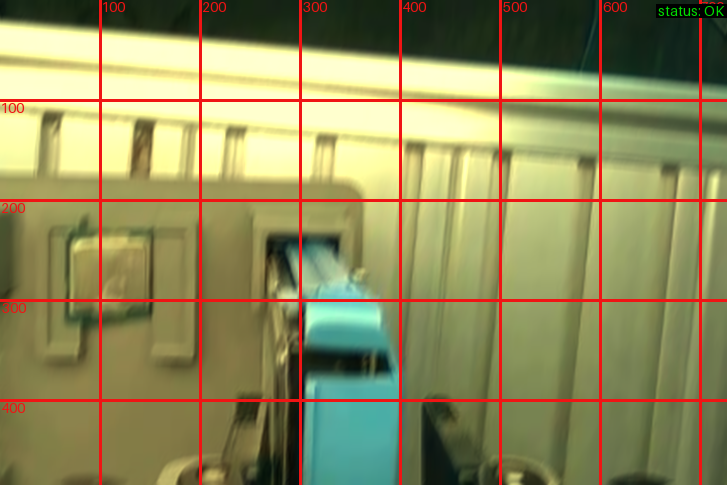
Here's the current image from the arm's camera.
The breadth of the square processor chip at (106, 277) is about 32 mm.
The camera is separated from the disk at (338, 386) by 141 mm.
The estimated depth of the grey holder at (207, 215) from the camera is 285 mm.
